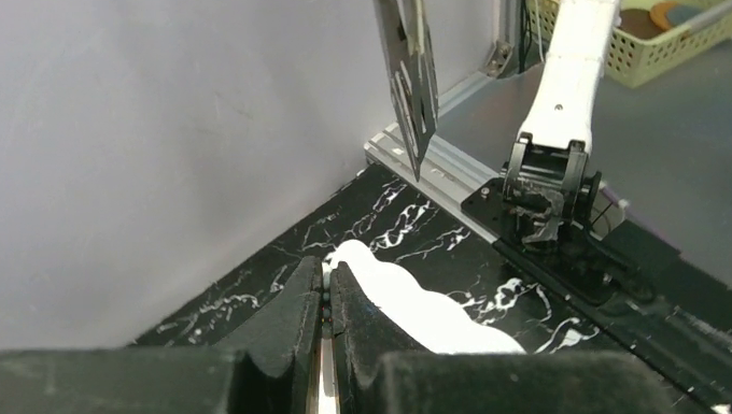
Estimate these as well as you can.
Q: Is the spot at pixel column 588, row 17 nearer to the camera than the spot at pixel column 629, row 105, or the other way round? Format: JSON
A: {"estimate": "spot at pixel column 588, row 17"}
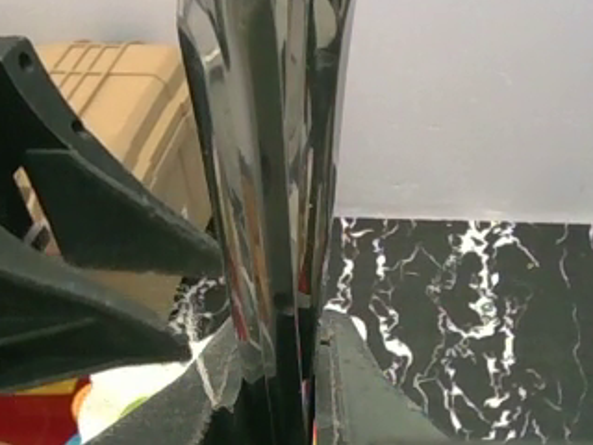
Q: Is the spot at pixel column 71, row 440 nearer to the camera than the spot at pixel column 343, row 236, or the other way round? Format: JSON
A: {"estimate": "spot at pixel column 71, row 440"}
